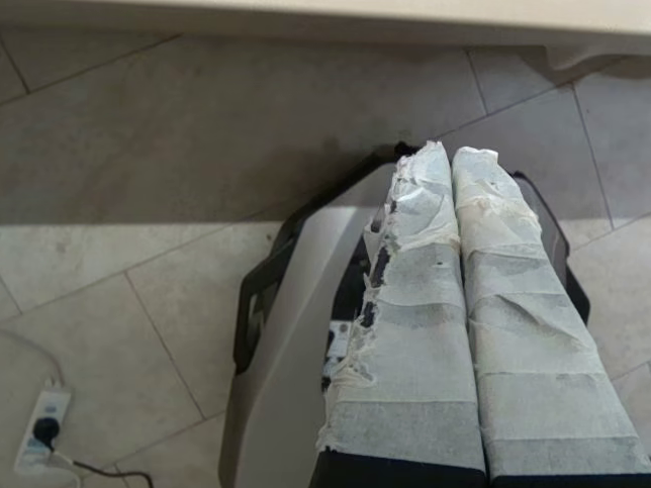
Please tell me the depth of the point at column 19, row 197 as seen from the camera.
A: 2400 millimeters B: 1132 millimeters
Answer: B
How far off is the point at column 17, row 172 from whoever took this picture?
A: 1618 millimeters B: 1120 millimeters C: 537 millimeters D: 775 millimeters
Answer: B
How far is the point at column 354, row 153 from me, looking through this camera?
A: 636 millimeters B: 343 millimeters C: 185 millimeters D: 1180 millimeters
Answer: D
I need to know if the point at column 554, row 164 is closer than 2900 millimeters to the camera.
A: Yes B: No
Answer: A
